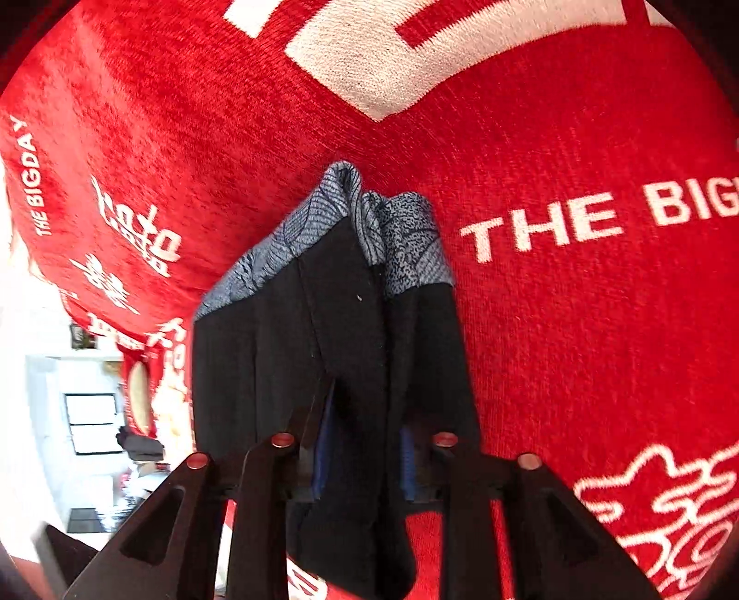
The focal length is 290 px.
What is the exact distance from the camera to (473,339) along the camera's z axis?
16.3 centimetres

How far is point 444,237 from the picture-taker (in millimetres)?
181

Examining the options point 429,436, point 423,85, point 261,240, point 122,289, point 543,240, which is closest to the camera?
point 429,436

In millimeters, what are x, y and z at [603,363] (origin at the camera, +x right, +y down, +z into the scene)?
(127, 26, 107)

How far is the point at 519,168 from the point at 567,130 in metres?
0.046

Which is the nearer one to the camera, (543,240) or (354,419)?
(354,419)

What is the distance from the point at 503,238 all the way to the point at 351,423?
13.8 cm

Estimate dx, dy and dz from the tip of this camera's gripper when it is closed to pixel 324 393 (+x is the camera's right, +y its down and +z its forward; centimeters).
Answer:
(-1.5, -0.7, -3.0)

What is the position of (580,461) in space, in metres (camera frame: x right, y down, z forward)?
(0.119, 0.081, 0.103)

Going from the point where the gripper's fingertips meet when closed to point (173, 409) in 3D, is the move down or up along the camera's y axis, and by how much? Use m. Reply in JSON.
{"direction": "down", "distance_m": 0.227}

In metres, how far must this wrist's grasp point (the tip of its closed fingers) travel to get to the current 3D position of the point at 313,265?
0.067

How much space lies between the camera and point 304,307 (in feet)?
0.472

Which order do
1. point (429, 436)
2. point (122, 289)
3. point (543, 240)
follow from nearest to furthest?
point (429, 436)
point (543, 240)
point (122, 289)

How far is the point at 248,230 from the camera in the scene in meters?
0.241

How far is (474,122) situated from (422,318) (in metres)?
0.121

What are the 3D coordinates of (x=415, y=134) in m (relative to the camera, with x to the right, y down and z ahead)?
(0.032, -0.108, 0.143)

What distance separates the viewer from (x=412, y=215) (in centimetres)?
14.1

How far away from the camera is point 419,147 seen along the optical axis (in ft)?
0.508

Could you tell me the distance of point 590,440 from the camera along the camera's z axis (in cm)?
10.3

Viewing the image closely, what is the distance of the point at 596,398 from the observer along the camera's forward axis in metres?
0.106

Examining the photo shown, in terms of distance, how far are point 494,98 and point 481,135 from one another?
31 millimetres

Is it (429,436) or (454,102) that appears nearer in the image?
(429,436)

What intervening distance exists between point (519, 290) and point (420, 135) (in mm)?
110

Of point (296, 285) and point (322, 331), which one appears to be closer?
point (322, 331)

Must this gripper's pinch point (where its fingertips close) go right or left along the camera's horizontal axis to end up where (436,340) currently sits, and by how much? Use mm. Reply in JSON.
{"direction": "right", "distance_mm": 32}

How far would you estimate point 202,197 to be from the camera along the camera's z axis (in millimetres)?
191

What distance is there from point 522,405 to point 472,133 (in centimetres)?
16.3
